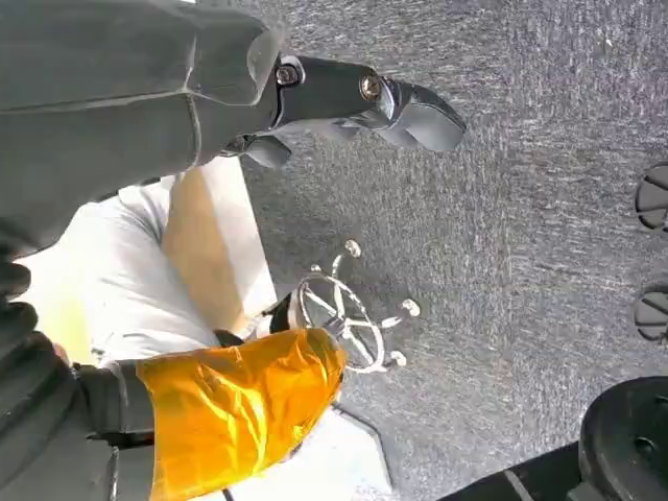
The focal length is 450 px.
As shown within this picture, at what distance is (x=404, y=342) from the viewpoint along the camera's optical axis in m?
1.32

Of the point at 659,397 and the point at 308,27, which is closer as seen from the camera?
the point at 659,397

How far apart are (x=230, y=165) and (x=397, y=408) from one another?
1008mm

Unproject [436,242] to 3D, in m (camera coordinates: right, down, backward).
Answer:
(0.239, -0.018, -1.035)

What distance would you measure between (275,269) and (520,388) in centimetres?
95.1

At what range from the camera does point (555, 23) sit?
2.139 feet

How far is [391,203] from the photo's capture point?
42.53 inches

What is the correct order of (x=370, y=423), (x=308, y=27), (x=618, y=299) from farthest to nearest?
(x=370, y=423) > (x=308, y=27) > (x=618, y=299)

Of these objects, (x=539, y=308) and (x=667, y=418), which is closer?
(x=667, y=418)

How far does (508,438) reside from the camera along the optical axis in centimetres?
118.7

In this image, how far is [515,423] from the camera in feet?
3.73

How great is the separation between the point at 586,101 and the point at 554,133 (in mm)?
68

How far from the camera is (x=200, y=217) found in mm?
1498

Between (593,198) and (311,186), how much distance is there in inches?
29.64

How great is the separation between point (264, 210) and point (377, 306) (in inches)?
20.65

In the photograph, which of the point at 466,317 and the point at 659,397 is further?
the point at 466,317

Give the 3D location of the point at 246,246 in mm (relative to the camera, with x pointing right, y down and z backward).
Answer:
(-322, -13, -1665)

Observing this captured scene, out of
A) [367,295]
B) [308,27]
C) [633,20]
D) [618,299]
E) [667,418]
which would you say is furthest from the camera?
[367,295]

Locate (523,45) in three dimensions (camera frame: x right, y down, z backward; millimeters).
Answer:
(300, -325, -698)

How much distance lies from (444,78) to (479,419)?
0.91 metres

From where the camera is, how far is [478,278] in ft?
3.26

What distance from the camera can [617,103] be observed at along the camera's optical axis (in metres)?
0.64

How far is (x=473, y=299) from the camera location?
103.4 cm
